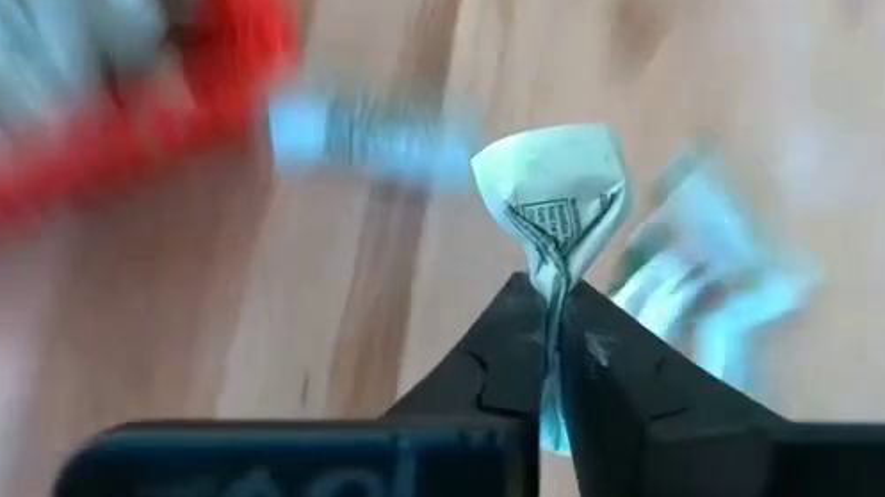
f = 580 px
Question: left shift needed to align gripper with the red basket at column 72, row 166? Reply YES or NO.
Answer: YES

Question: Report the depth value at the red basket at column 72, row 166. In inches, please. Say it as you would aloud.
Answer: five inches

